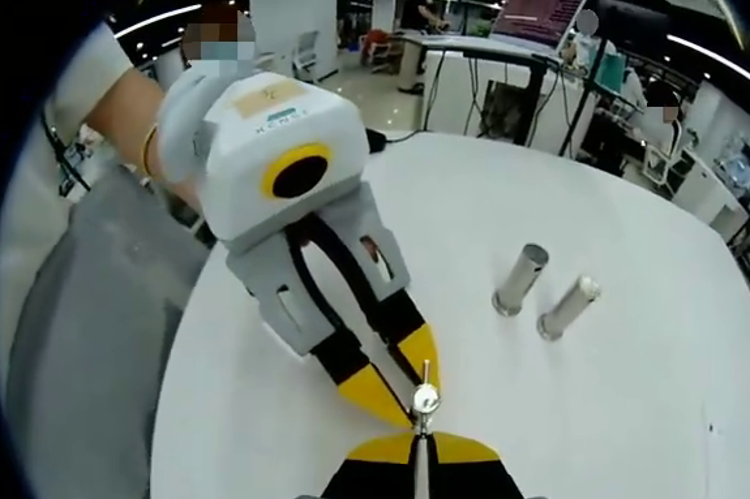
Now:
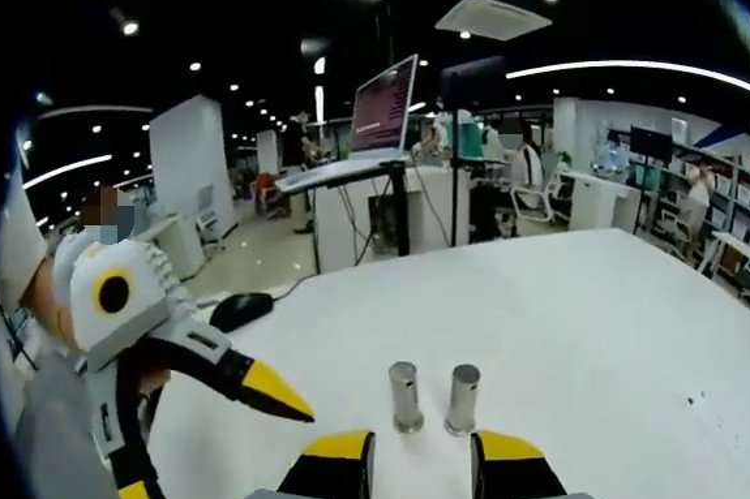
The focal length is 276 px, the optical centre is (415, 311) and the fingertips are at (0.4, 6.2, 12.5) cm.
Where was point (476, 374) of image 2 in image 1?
[597, 291]
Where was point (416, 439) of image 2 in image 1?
[509, 323]
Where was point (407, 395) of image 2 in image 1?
[528, 278]
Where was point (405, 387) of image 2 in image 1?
[530, 270]
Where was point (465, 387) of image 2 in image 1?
[584, 297]
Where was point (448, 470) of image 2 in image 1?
[532, 365]
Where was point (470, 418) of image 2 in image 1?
[561, 329]
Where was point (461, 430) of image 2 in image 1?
[549, 334]
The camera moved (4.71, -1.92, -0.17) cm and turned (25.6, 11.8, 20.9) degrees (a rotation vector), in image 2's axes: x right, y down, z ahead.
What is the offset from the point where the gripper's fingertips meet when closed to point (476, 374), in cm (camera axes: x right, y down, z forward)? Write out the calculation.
Match in image 1: (597, 291)
Lens distortion: too large to triangulate
Depth by eye ≈ 17.8 cm
Right of the camera ≈ 4.1 cm
Down from the camera ≈ 4.2 cm
From the fingertips = (right, down, depth) − fingertips = (4.1, 4.2, 17.8) − (0.4, 6.2, 12.5) = (3.7, -2.0, 5.3) cm
Is that point where the fingertips would close? no
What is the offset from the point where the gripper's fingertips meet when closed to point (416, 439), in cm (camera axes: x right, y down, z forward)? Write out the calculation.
Match in image 1: (509, 323)
Lens distortion: small
Corrected for the turn = (509, 323) rotated by (-25.6, -11.8, -20.9) degrees = (477, 424)
Shift in x = 477 − 416 = 61 px
Pixels from centre = 477 − 415 = 62 px
Depth = (focal length × move right − pixels from centre × move ahead) / shift = (276 × 4.71 − 62 × (-0.17)) / 61 = (1299.96 − (-10.54)) / 61 = 1310.5 / 61 = 21.5 cm
Right of the camera ≈ 0.1 cm
Down from the camera ≈ 10.8 cm
From the fingertips = (right, down, depth) − fingertips = (0.1, 10.8, 21.5) − (0.4, 6.2, 12.5) = (-0.3, 4.6, 9.0) cm
Is that point where the fingertips would close? no
